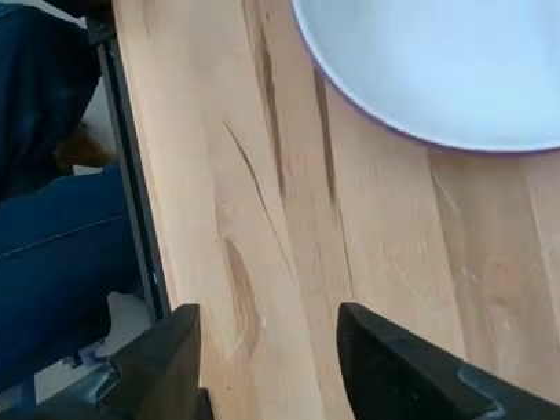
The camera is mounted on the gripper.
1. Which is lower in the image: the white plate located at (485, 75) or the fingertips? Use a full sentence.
In the image, the fingertips appear lower than the white plate located at (485, 75).
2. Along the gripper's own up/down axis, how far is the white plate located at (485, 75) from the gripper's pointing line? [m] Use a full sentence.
The TCP, moving up or down in the tool frame to center on the white plate, needs to go 0.059 m up.
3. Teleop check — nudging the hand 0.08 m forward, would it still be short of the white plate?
Yes
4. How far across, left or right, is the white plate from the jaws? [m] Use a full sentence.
The lateral move that lines the hand up with the white plate is 0.117 m right.
